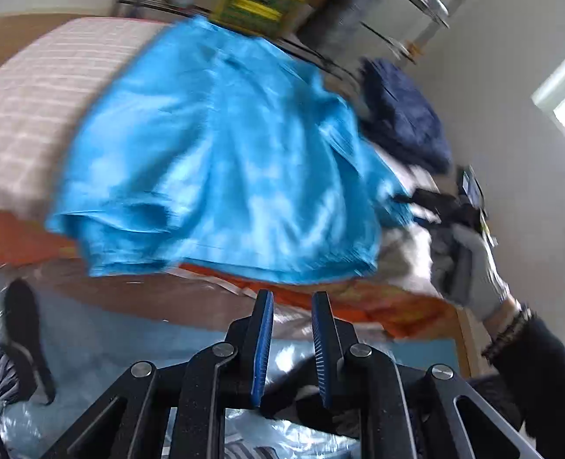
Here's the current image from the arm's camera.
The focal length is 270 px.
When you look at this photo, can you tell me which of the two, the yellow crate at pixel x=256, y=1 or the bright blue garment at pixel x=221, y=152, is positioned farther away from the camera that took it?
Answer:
the yellow crate
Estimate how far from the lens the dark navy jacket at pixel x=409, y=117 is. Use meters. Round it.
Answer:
0.59 meters
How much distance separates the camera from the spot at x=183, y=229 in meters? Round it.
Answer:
0.25 meters
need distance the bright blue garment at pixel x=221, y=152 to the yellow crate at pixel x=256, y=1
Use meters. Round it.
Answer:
1.01 meters
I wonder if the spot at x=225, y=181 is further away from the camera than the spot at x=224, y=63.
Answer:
nope
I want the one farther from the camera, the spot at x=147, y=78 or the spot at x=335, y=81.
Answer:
the spot at x=335, y=81
